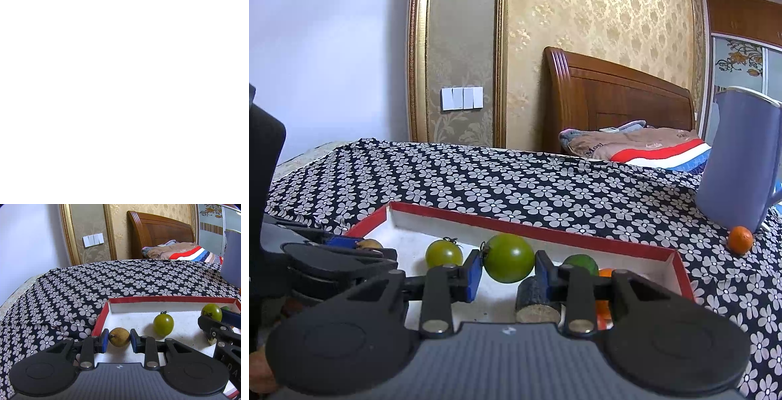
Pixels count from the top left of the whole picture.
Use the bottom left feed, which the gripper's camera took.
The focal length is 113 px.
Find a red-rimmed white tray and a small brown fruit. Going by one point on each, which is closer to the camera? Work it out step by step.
Red-rimmed white tray: pixel (165, 299), depth ≈ 19.5 cm
Small brown fruit: pixel (119, 337), depth ≈ 13.8 cm
Depths: 13.8 < 19.5
Closer to the camera: small brown fruit
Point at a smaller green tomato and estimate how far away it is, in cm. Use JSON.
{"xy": [163, 324], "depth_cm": 15.7}
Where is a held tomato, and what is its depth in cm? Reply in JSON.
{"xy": [211, 312], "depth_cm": 10.8}
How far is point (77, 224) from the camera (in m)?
0.635
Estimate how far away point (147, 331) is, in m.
0.181
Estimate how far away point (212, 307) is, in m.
0.110
